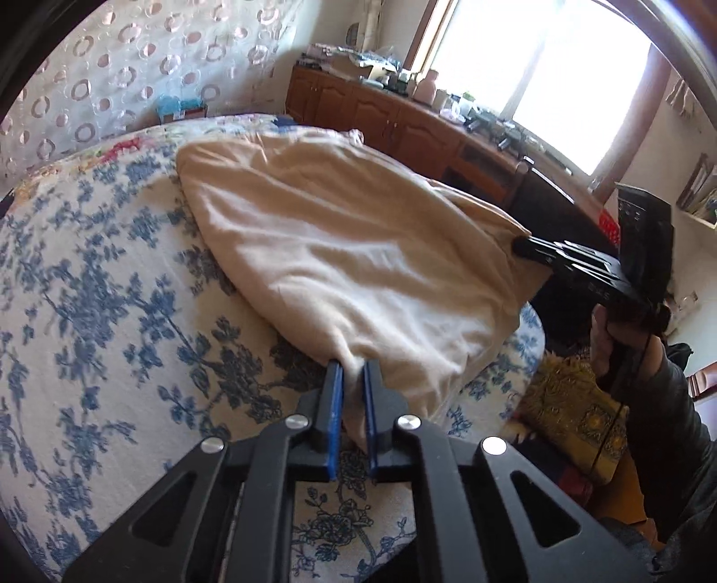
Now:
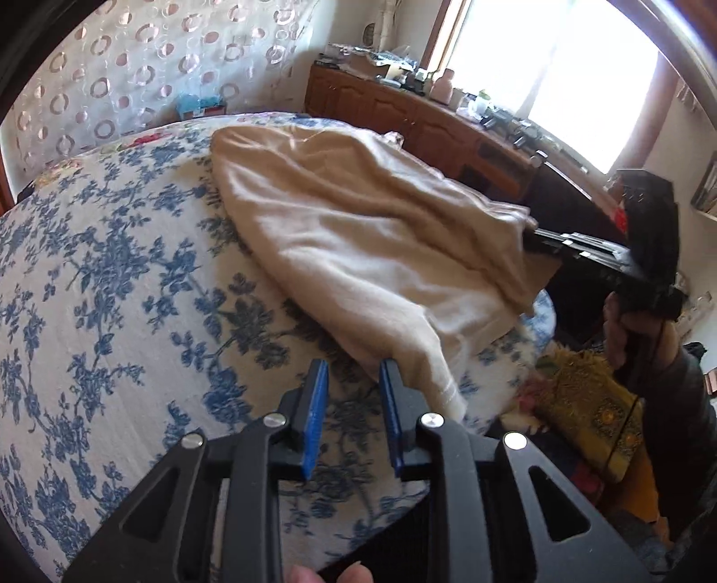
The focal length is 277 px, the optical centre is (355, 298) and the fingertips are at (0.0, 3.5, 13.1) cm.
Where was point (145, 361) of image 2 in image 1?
[135, 417]
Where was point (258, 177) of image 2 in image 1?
[237, 200]
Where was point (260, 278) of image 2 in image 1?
[244, 321]
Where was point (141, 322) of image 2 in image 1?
[125, 374]
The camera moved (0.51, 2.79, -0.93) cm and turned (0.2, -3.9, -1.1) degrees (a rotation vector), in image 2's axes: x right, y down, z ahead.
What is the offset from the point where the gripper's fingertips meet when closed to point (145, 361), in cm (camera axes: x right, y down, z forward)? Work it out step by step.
Same point in image 1: (135, 417)
Lens distortion: too large to triangulate
Depth ≈ 12.1 cm
Right of the camera ≈ -12.0 cm
Down from the camera ≈ 3.6 cm
Offset = (right, down, depth) - fingertips = (-12.0, 3.6, 12.1) - (0.0, 3.5, 13.1) = (-12.0, 0.1, -1.0) cm
Would the fingertips close on that exact spot? no
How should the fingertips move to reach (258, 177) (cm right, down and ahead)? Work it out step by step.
Same point in image 1: (237, 200)
Lens distortion: too large to triangulate
Depth ≈ 23.1 cm
Right of the camera ≈ -9.1 cm
Down from the camera ≈ -11.3 cm
Offset = (right, down, depth) - fingertips = (-9.1, -11.3, 23.1) - (0.0, 3.5, 13.1) = (-9.1, -14.8, 10.0) cm
Would the fingertips close on that exact spot? no
